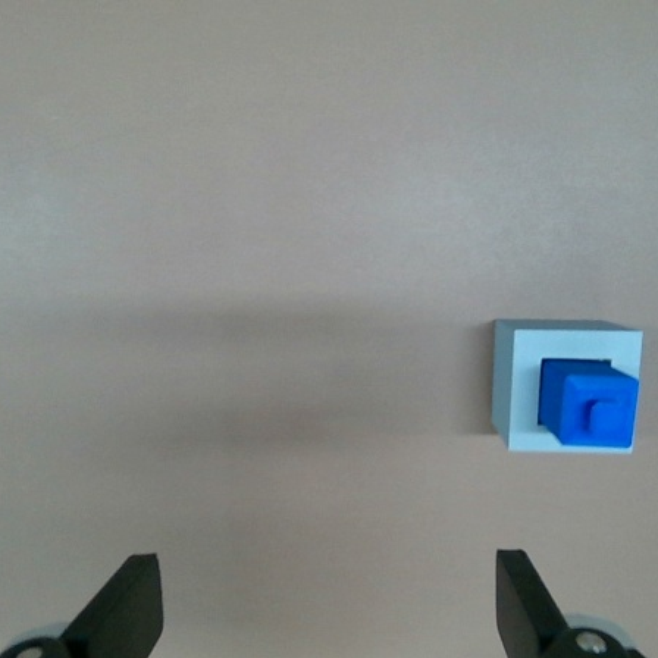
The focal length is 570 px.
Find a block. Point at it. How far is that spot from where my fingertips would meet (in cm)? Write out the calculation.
Where the fingertips would meet: at (333, 547), depth ~ 15.5 cm
Block: at (586, 397), depth ~ 35.2 cm
Forward = object depth - fingertip depth = 35.2 - 15.5 = 19.7 cm
Right of the fingertips ~ 14.5 cm
Down from the fingertips ~ -2.6 cm
Total distance = sqrt(forward**2 + right**2 + down**2) = sqrt(19.7**2 + 14.5**2 + (-2.6)**2) = 24.6 cm
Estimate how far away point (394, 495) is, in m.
0.512
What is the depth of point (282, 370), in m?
0.499
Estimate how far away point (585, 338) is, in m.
0.406
